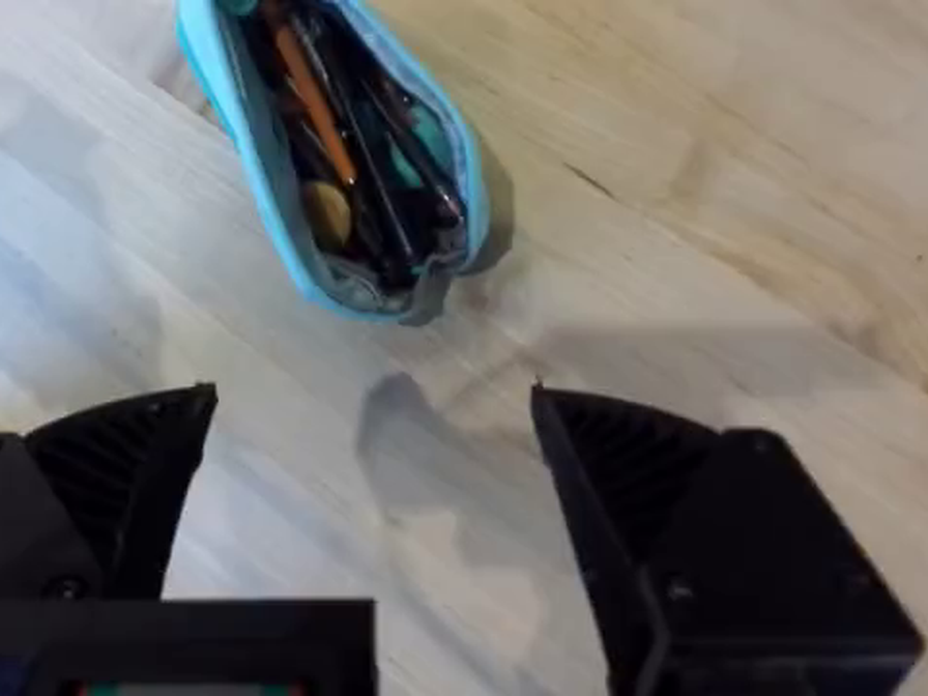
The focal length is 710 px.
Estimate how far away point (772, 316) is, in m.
0.35
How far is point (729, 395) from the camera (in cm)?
35.1
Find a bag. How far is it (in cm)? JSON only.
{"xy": [223, 87], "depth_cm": 31.1}
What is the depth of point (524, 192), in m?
0.38
